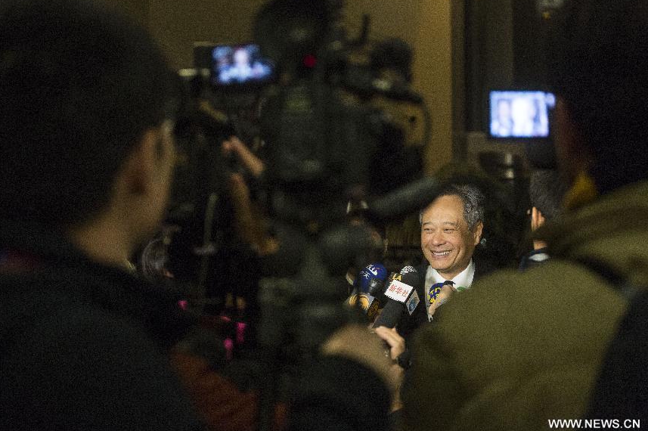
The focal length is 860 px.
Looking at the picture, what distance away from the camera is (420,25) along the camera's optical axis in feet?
22.1

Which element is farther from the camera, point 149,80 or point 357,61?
point 357,61

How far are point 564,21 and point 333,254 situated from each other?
411 millimetres

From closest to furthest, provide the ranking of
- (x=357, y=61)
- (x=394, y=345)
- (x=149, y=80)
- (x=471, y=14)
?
(x=149, y=80) → (x=357, y=61) → (x=394, y=345) → (x=471, y=14)

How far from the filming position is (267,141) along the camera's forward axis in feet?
3.98

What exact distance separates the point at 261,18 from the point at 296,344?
0.48 meters

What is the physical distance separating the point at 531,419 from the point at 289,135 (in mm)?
486

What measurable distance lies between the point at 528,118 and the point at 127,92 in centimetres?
435

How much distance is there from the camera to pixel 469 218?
2.72 m

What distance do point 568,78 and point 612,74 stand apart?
0.06 m

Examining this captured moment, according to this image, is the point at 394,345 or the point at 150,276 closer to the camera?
the point at 394,345

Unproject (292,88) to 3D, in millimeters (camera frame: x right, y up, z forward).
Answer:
(-44, 176, 1183)

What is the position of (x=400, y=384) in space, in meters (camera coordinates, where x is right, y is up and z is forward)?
(0.18, -0.40, 2.02)

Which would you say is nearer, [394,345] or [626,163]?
[626,163]

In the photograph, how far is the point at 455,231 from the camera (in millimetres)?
2672

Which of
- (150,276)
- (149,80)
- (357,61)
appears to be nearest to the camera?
(149,80)

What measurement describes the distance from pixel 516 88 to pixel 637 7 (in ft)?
18.0

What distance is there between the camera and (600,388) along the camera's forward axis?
0.90 meters

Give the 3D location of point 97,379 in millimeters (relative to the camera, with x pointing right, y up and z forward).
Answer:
(-209, -151, 794)

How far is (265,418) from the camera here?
1.21 m

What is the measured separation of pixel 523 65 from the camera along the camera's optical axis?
24.1 ft

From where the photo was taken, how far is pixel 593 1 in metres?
1.02

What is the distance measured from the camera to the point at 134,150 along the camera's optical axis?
0.92 meters
